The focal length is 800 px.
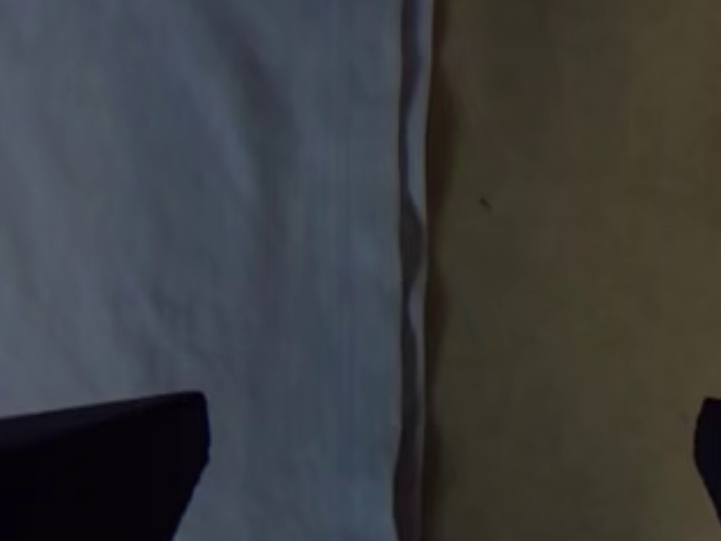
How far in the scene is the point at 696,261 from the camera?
0.602 feet

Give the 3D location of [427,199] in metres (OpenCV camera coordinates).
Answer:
(0.016, -0.017, 0.191)

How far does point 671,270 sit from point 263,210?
10.2 cm

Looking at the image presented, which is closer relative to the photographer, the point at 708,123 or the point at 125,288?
the point at 708,123

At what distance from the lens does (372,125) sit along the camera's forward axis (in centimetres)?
19.1

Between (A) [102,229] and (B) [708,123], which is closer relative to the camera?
(B) [708,123]

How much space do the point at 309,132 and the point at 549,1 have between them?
68mm

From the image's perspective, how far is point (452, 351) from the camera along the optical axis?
19.3 cm

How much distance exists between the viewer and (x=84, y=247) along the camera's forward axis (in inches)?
8.02

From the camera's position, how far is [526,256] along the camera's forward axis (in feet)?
0.621

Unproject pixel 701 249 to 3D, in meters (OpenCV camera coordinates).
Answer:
(0.084, -0.004, 0.183)

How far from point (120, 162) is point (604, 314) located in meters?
0.129

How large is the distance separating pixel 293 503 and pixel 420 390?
4.5 centimetres

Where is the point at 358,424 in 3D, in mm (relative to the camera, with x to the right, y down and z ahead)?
(-1, 39, 196)

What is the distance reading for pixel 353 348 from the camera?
19.5 centimetres

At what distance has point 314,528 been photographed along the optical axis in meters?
0.199

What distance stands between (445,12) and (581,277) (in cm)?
7.3

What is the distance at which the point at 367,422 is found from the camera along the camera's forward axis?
0.195 meters

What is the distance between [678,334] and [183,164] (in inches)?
5.19

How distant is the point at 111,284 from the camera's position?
20.3cm
